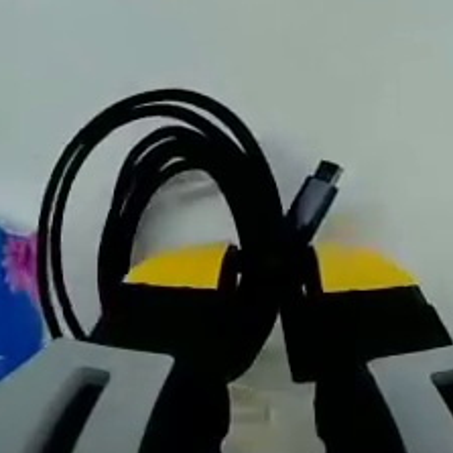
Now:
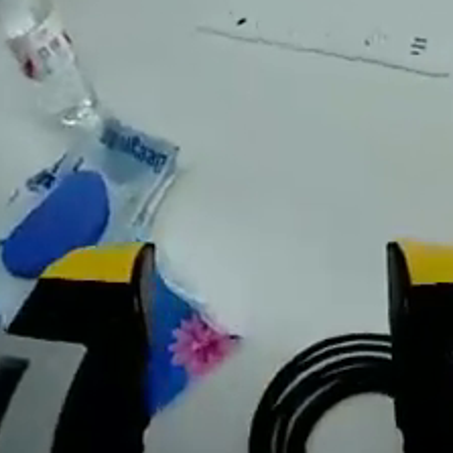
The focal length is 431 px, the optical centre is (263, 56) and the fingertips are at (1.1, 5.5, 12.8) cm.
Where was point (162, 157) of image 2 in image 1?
out of view
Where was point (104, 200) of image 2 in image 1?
out of view
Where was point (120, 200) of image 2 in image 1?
out of view
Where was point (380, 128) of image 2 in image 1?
out of view
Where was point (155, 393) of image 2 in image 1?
[14, 316]
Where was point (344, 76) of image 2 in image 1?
out of view
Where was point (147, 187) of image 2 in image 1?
out of view
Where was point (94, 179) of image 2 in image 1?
out of view
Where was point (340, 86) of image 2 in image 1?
out of view
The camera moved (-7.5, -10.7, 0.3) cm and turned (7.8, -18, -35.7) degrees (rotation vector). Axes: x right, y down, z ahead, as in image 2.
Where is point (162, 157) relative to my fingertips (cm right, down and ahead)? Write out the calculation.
Same point in image 1: out of view, so can't triangulate
Estimated depth ≈ 31.6 cm
Right of the camera ≈ -7.8 cm
Down from the camera ≈ 7.7 cm
From the fingertips = (right, down, depth) - fingertips = (-7.8, 7.7, 31.6) - (1.1, 5.5, 12.8) = (-8.9, 2.2, 18.8) cm
Between the fingers? no
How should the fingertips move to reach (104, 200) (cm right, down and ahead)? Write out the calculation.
Same point in image 1: out of view, so can't triangulate
Estimated depth ≈ 30.5 cm
Right of the camera ≈ -12.4 cm
Down from the camera ≈ 11.1 cm
From the fingertips = (right, down, depth) - fingertips = (-12.4, 11.1, 30.5) - (1.1, 5.5, 12.8) = (-13.5, 5.6, 17.7) cm
Between the fingers? no
